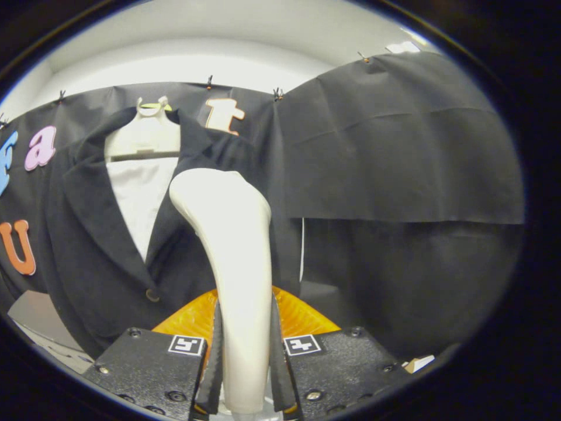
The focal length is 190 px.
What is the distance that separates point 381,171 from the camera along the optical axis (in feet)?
1.619

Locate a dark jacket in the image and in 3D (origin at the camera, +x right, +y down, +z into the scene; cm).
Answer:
(103, 245), at (-21.1, 5.0, 14.8)

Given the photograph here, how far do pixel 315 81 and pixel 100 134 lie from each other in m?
0.830

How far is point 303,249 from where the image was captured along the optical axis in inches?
39.22

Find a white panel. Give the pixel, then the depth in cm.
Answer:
(138,199), 20.3 cm

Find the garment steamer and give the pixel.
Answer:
(231,234)

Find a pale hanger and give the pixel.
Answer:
(144, 137)

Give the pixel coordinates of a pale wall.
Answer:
(197, 61)

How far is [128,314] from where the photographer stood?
0.498ft

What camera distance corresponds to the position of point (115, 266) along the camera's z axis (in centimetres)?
15.8

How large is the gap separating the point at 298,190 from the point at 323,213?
18.6 cm

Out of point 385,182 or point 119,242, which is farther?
point 385,182

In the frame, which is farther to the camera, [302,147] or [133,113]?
[302,147]

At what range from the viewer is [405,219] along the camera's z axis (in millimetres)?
441

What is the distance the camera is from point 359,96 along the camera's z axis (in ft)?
1.579

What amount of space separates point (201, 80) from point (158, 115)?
2.366ft

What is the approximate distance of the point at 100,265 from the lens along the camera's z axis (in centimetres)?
14.6

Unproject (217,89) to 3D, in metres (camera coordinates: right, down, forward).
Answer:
(-0.284, -0.710, 0.717)

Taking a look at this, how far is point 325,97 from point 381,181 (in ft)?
1.458

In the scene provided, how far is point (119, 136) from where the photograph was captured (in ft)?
0.645

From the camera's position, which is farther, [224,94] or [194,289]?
[224,94]

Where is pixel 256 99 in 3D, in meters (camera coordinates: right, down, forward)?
(-0.100, -0.707, 0.862)
